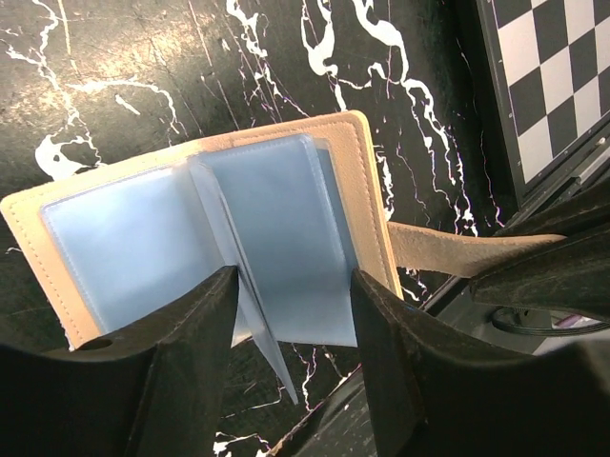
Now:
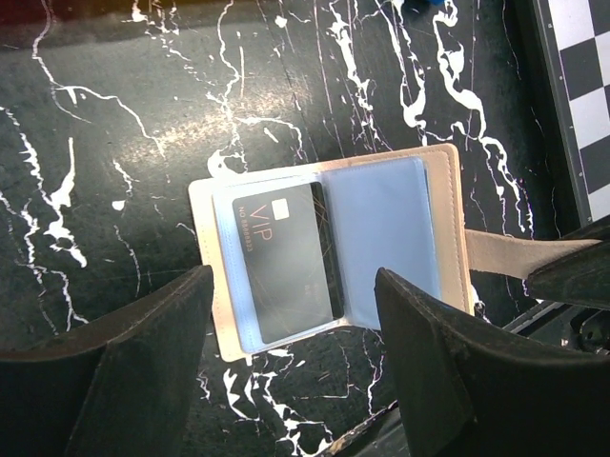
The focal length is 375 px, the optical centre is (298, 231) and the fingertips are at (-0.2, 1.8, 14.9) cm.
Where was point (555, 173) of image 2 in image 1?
[483, 115]
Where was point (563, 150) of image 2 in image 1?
[493, 89]
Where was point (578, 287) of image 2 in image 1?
[531, 292]
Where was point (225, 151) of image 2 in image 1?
[60, 136]
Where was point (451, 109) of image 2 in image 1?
[366, 48]
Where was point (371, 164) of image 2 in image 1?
[255, 143]
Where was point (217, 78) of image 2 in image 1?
[21, 23]
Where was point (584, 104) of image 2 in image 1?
[513, 30]
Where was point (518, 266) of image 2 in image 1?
[458, 264]
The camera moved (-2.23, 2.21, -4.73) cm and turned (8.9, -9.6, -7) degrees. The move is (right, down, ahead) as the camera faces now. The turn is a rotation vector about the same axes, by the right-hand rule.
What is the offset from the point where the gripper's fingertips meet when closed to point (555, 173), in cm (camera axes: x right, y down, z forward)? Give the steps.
Match in image 1: (483, 115)
Lens distortion: small
Without the rotation = (483, 115) rotated by (-8.9, 9.6, 7) degrees = (572, 196)
Parallax in y = 196 − 173 = 23 px
Pixels from centre = 196 − 231 = -35 px
Depth = (focal length × move down − pixels from centre × move ahead) ÷ parallax = (375 × 2.21 − (-35) × (-4.73)) ÷ 23 = (828.75 − 165.55) ÷ 23 = 663.2 ÷ 23 = 28.8 cm
Right of the camera ≈ 20.1 cm
Down from the camera ≈ -4.5 cm
From the fingertips = (right, down, depth) − fingertips = (20.1, -4.5, 28.8) − (-0.2, 1.8, 14.9) = (20.3, -6.3, 13.9) cm
Between the fingers? no
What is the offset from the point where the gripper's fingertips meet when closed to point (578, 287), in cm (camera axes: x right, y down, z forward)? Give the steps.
Match in image 1: (531, 292)
Lens distortion: small
Without the rotation = (531, 292) rotated by (-8.9, 9.6, 7) degrees = (629, 405)
Parallax in y = 405 − 287 = 118 px
Pixels from centre = 405 − 231 = 174 px
Depth = (focal length × move down − pixels from centre × move ahead) ÷ parallax = (375 × 2.21 − 174 × (-4.73)) ÷ 118 = (828.75 − (-823.02)) ÷ 118 = 1651.77 ÷ 118 = 14.0 cm
Right of the camera = (x − centre x) × depth ÷ focal length = (578 − 298) × 14.0 ÷ 375 = 10.5 cm
Down from the camera = (y − centre y) × depth ÷ focal length = (287 − 231) × 14.0 ÷ 375 = 2.1 cm
From the fingertips = (right, down, depth) − fingertips = (10.5, 2.1, 14.0) − (-0.2, 1.8, 14.9) = (10.7, 0.3, -0.9) cm
Between the fingers? no
